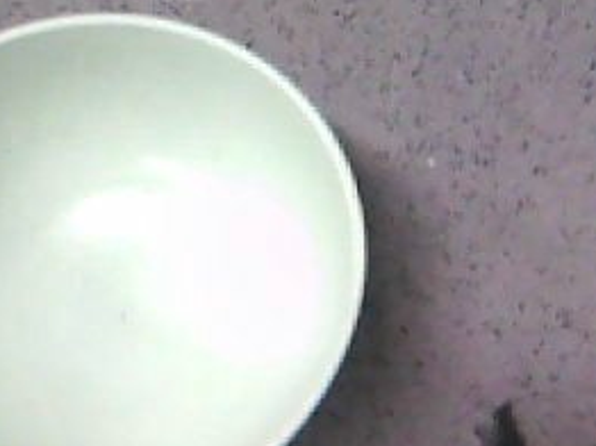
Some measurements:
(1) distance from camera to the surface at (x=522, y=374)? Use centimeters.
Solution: The depth is 30.7 centimeters.
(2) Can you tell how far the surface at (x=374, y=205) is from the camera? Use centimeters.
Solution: Estimated at 33.0 centimeters.
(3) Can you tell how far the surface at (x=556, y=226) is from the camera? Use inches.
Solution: 12.7 inches from the camera.
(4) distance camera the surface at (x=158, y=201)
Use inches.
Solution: Looks like 12.6 inches.
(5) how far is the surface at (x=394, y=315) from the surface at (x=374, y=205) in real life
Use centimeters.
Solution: roughly 3.5 centimeters
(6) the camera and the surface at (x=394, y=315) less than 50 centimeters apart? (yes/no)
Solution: Yes.
